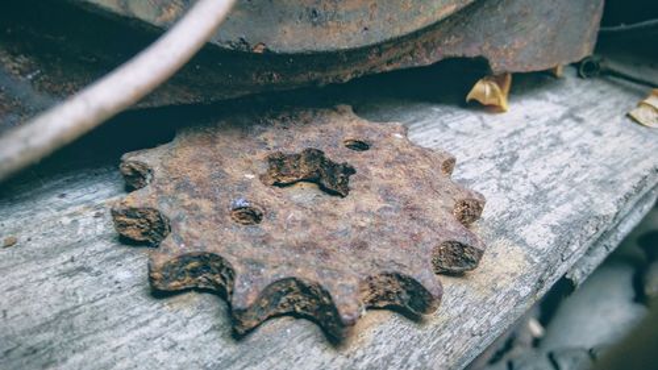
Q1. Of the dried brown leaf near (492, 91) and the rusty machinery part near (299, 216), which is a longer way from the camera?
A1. The dried brown leaf

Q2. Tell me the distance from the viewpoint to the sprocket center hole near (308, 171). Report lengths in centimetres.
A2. About 14 cm

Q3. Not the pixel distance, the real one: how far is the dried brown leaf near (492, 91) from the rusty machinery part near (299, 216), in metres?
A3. About 0.08 m

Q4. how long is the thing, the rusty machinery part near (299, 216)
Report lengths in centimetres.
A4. About 6 cm

